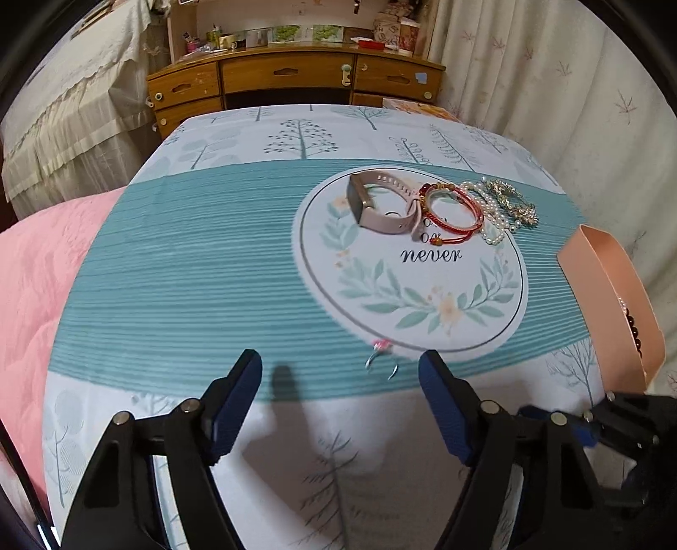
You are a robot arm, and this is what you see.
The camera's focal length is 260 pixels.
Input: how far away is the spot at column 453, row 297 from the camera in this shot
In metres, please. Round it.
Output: Around 0.17 metres
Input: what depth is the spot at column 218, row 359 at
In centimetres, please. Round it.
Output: Around 13 centimetres
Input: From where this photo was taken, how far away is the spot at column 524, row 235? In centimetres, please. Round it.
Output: Around 21 centimetres
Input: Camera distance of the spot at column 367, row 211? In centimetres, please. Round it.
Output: Around 18 centimetres
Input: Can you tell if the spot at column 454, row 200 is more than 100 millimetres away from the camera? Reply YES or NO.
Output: YES
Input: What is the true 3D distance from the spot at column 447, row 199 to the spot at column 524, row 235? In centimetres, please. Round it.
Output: Around 9 centimetres
